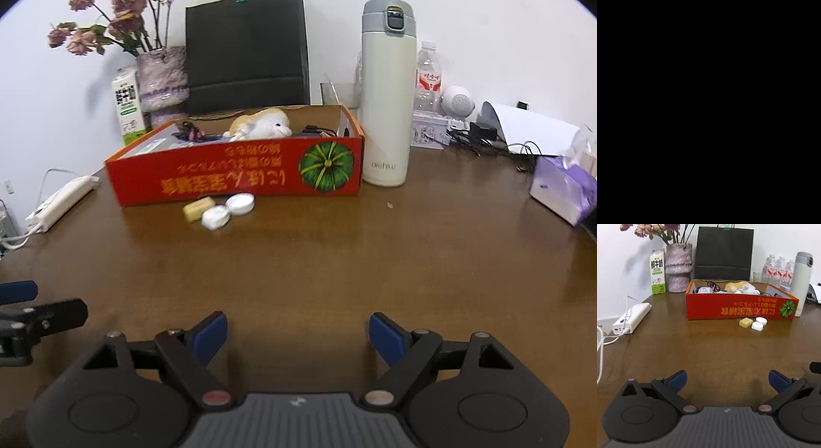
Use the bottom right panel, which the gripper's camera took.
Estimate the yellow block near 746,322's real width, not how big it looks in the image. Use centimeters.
Best guess: 3.1 cm.
